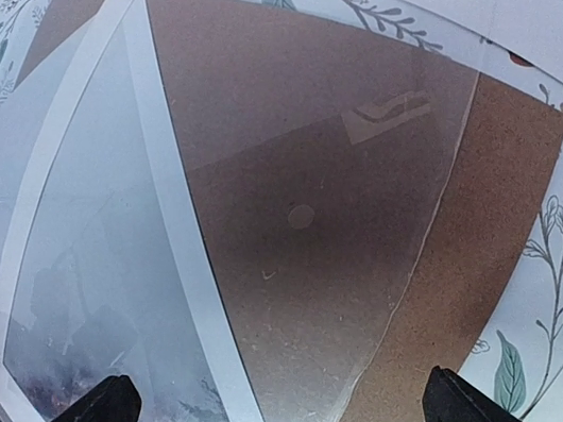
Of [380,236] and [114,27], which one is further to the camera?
[114,27]

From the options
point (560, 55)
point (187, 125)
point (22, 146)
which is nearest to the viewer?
point (560, 55)

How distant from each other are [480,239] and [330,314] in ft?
0.194

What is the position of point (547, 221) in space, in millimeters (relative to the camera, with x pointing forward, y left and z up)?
(103, -93, -4)

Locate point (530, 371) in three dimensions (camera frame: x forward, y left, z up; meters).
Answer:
(0.102, -0.091, -0.058)

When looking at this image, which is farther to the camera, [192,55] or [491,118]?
[192,55]

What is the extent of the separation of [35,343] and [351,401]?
19.2 centimetres

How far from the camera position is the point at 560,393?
97 mm

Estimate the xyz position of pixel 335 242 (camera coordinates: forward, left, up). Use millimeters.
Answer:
(126, -19, -11)

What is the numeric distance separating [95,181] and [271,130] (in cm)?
9.5

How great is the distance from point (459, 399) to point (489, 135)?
0.086m

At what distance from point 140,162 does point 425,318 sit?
134mm

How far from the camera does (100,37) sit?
0.171 meters

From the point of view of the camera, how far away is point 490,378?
0.107m

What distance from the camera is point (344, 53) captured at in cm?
12.7

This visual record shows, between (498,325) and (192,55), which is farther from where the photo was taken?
(192,55)

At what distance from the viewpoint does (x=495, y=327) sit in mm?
108

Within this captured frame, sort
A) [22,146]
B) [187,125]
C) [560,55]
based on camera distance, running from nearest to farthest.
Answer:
1. [560,55]
2. [187,125]
3. [22,146]

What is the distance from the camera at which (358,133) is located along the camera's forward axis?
0.410 ft

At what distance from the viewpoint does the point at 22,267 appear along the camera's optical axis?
0.186 m

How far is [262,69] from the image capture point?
0.451 feet

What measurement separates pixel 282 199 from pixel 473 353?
0.090 meters

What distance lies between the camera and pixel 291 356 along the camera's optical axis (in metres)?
0.130
